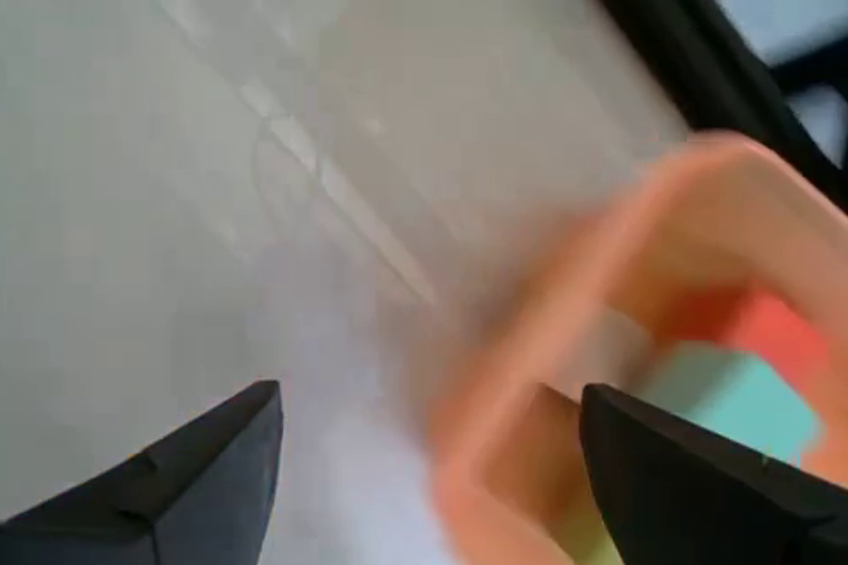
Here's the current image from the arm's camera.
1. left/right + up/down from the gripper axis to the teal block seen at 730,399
10.2 cm to the right / 3.2 cm down
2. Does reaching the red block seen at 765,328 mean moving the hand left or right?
right
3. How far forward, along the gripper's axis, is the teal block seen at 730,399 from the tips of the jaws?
roughly 6.4 cm
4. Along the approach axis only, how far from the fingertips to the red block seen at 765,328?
roughly 7.9 cm
